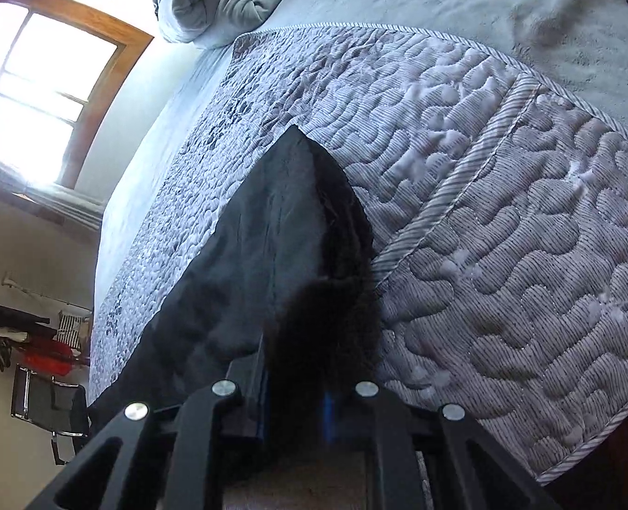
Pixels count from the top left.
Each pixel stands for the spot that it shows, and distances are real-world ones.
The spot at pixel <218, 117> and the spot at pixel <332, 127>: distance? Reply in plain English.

The spot at pixel <218, 117> and the spot at pixel <332, 127> sit about 363 mm from each other.

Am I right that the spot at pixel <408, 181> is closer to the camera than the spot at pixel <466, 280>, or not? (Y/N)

N.

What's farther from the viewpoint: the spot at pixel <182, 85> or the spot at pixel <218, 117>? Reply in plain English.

Seen from the camera, of the spot at pixel <182, 85> and the spot at pixel <218, 117> the further one is the spot at pixel <182, 85>.

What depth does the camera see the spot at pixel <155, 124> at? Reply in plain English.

The z-distance from the camera to the spot at pixel <155, 124> is 1175 mm.

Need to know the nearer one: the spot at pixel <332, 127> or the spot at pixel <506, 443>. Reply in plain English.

Checking the spot at pixel <332, 127> against the spot at pixel <506, 443>, the one with less depth is the spot at pixel <506, 443>.

